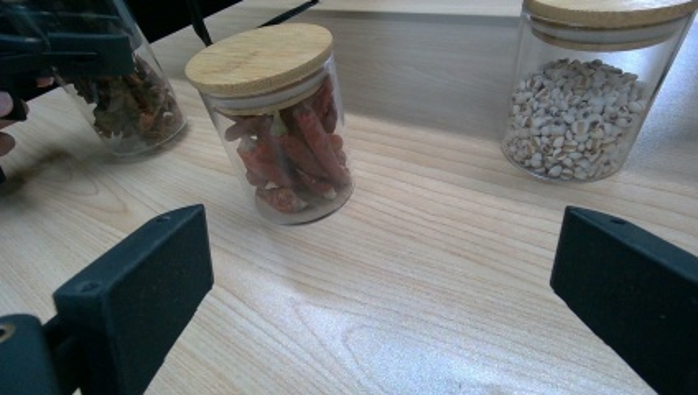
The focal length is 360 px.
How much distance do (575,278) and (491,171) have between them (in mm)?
126

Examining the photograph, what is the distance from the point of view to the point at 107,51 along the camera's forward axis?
22.5 cm

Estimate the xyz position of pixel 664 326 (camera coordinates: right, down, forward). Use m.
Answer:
(0.056, 0.023, 0.064)

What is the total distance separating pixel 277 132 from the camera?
0.513ft

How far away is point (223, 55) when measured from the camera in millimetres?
162

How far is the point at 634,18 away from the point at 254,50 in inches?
5.94

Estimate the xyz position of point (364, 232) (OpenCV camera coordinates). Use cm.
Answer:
(0.8, 1.8, 18.2)

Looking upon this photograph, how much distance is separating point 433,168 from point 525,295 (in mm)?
93

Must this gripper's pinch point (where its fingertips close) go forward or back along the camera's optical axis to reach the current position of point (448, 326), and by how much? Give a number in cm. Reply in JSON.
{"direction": "forward", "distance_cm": 2.4}

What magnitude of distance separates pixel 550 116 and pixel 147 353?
18.2 cm

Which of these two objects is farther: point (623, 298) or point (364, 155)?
point (364, 155)

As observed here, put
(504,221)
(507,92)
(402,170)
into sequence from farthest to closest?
(507,92), (402,170), (504,221)

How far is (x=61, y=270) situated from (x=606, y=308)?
244 mm

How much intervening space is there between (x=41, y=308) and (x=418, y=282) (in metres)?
0.184

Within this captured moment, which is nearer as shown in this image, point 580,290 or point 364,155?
point 580,290

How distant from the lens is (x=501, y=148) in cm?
21.2

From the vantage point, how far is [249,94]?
0.465 ft

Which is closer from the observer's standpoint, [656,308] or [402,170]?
[656,308]

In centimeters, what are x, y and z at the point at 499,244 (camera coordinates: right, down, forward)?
(6.9, 2.1, 16.2)

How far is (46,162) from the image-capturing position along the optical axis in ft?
0.992

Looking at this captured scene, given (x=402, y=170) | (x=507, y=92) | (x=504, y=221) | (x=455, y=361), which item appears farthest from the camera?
(x=507, y=92)

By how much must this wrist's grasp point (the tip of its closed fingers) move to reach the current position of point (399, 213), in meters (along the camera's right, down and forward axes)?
(0.018, 0.001, 0.077)

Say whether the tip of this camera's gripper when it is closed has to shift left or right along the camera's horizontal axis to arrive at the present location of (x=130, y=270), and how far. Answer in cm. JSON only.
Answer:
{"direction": "left", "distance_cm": 4.6}

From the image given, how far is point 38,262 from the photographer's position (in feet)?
0.667

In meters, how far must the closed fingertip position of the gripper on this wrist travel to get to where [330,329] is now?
0.058

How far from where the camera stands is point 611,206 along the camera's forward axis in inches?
6.66

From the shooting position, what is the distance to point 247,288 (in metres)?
0.166
